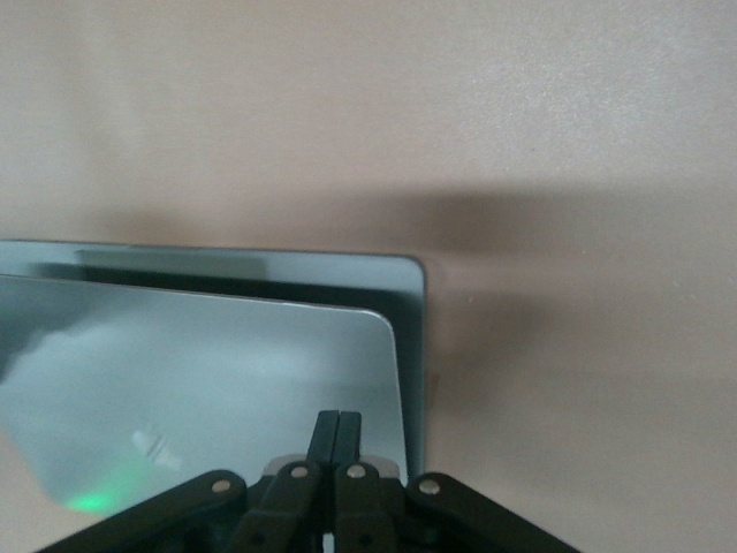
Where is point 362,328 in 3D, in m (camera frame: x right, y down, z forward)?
(-0.004, 0.022, 0.195)

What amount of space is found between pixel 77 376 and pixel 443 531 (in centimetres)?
26.1

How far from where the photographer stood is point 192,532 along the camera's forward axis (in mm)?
99

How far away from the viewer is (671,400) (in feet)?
0.645

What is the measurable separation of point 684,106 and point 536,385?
13.1cm

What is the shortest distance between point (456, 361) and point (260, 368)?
98 mm

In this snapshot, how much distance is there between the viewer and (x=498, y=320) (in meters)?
0.210

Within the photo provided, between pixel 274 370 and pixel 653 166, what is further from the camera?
pixel 274 370

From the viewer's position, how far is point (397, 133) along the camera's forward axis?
202 millimetres

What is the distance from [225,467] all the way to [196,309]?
0.107 metres

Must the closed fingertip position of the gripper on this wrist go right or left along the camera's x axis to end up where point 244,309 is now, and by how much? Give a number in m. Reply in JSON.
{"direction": "left", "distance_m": 0.049}

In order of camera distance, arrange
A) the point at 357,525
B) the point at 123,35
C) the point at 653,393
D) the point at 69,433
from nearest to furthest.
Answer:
1. the point at 357,525
2. the point at 653,393
3. the point at 123,35
4. the point at 69,433

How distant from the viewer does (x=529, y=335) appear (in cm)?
20.8

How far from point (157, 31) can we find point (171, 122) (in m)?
0.044

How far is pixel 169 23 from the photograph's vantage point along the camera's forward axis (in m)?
0.222

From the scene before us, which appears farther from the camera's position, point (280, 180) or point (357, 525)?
point (280, 180)

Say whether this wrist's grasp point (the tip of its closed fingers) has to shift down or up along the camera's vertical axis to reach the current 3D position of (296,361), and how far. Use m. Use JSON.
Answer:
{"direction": "up", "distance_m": 0.020}

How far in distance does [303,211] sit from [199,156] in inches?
2.58

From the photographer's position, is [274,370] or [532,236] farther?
[274,370]

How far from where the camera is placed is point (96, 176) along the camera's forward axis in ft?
0.855

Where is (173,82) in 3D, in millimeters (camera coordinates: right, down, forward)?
(-103, -102, 229)

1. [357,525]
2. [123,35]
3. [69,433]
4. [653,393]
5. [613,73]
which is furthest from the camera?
[69,433]

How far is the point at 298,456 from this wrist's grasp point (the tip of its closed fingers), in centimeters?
3.6

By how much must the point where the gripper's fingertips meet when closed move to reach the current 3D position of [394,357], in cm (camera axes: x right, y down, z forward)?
(2.1, -2.5, 3.3)

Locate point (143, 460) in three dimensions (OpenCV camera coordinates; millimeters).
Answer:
(-149, 119, 288)

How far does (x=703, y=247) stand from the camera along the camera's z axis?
7.00 inches

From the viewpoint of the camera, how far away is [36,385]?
289 mm
